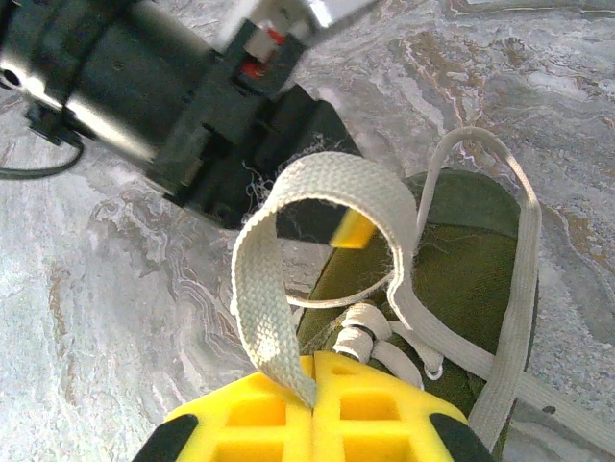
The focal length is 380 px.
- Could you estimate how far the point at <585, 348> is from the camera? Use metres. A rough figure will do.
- roughly 0.17 m
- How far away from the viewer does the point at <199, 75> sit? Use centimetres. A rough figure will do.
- roughly 13 cm
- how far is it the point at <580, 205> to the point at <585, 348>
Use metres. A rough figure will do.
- roughly 0.08 m
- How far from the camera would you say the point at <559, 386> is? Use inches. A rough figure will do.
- roughly 7 in
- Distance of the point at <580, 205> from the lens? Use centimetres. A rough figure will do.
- roughly 20 cm
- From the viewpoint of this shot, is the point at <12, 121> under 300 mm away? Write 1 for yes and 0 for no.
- 0
